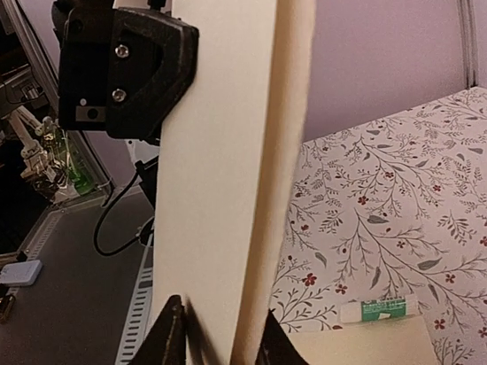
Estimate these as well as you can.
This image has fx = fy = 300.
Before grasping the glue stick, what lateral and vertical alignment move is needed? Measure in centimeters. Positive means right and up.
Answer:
17.1, -18.2
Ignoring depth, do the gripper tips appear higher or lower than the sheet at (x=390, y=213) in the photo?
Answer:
lower
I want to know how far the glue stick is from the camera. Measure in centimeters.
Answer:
26.3
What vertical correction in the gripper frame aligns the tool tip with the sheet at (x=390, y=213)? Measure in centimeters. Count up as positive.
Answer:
-16.1
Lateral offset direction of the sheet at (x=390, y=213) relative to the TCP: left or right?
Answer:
right
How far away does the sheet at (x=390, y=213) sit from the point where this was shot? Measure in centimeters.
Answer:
38.5
